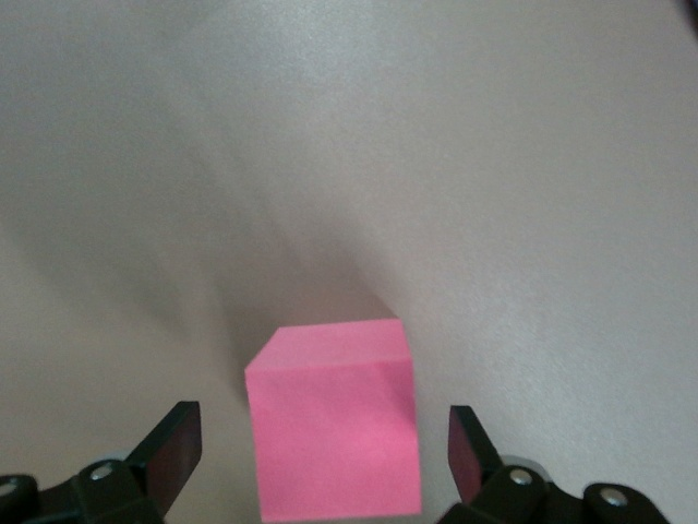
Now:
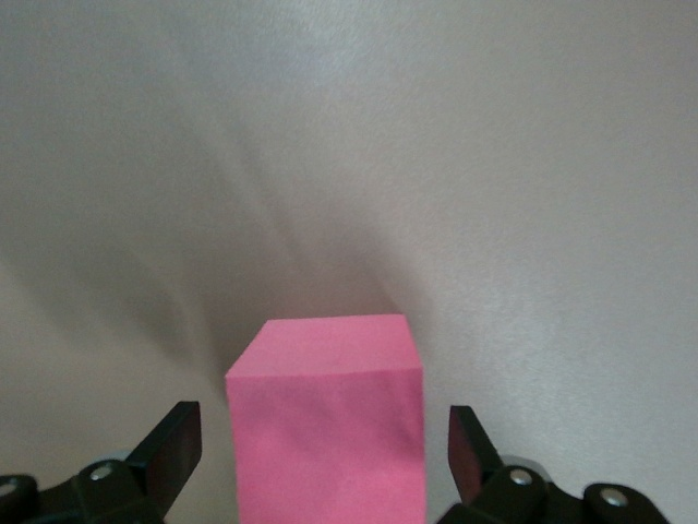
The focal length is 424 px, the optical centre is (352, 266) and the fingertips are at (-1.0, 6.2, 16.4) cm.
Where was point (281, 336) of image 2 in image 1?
[291, 339]
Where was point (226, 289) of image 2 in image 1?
[239, 299]
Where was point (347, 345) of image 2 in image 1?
[348, 344]
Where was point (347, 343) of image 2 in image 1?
[348, 343]
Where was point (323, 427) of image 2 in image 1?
[328, 412]
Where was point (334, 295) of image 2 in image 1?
[336, 302]
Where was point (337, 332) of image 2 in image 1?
[339, 334]
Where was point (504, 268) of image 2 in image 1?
[487, 274]
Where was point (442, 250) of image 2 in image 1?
[431, 260]
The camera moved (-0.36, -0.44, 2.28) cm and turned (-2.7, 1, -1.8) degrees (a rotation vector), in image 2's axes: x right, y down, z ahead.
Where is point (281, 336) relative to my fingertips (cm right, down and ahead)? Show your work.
Match in image 1: (291, 339)
Lens distortion: small
Corrected for the turn = (291, 339) rotated by (2.7, -1, 1.8) degrees = (282, 317)
Shift in y = 317 - 336 = -19 px
Pixels from centre = 317 - 266 = 51 px
Depth = (focal length · move down - pixels from centre · move ahead) / shift = (424 · (-0.44) - 51 · 2.28) / (-19) = (-186.56 - 116.28) / (-19) = -302.84 / (-19) = 15.9 cm
Right of the camera = (x - centre x) · depth / focal length = (281 - 352) · 15.9 / 424 = -2.7 cm
Down from the camera = (y - centre y) · depth / focal length = (336 - 266) · 15.9 / 424 = 2.6 cm
From the fingertips = (right, down, depth) - fingertips = (-2.7, 2.6, 15.9) - (-1.0, 6.2, 16.4) = (-1.7, -3.6, -0.5) cm
Is that point where the fingertips would close? no
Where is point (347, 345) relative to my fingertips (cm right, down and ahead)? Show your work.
Match in image 1: (348, 344)
Lens distortion: small
Corrected for the turn = (348, 344) rotated by (2.7, -1, 1.8) degrees = (339, 323)
Shift in y = 323 - 345 = -22 px
Pixels from centre = 323 - 266 = 57 px
Depth = (focal length · move down - pixels from centre · move ahead) / shift = (424 · (-0.44) - 57 · 2.28) / (-22) = (-186.56 - 129.96) / (-22) = -316.52 / (-22) = 14.4 cm
Right of the camera = (x - centre x) · depth / focal length = (347 - 352) · 14.4 / 424 = -0.2 cm
Down from the camera = (y - centre y) · depth / focal length = (345 - 266) · 14.4 / 424 = 2.7 cm
From the fingertips = (right, down, depth) - fingertips = (-0.2, 2.7, 14.4) - (-1.0, 6.2, 16.4) = (0.8, -3.5, -2.0) cm
Is that point where the fingertips would close? no
